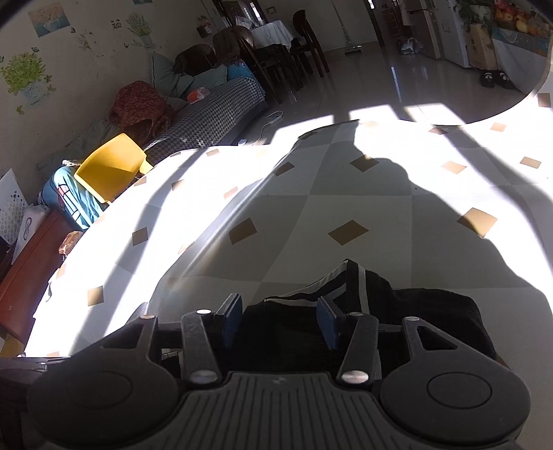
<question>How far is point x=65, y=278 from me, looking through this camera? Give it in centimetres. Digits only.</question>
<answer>47.8</answer>
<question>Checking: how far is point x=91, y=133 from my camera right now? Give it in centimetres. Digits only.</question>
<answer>112.5</answer>
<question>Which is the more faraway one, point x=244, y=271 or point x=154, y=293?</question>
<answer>point x=154, y=293</answer>
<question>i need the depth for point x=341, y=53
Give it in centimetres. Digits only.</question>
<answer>333.0</answer>
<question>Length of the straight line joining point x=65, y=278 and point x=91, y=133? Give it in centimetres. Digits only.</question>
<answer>112.3</answer>
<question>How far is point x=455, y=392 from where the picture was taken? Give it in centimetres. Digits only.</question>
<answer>4.3</answer>
